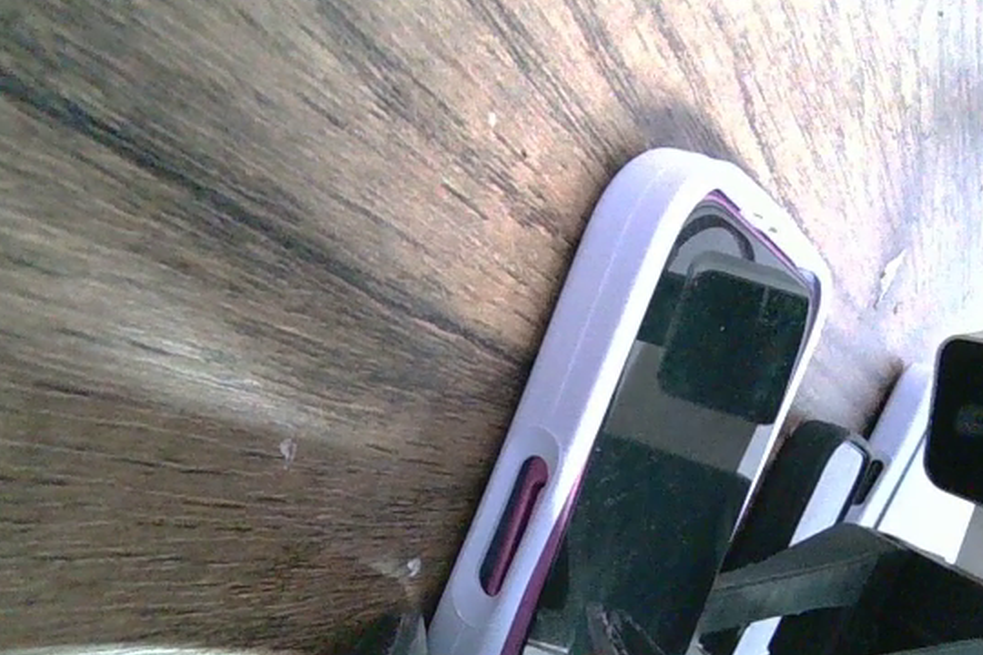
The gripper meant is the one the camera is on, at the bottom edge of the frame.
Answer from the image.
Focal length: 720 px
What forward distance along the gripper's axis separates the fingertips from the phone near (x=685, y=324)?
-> 2.1 centimetres.
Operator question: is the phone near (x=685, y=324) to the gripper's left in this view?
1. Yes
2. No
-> 2. No
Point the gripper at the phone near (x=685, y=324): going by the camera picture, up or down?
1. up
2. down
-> 1. up
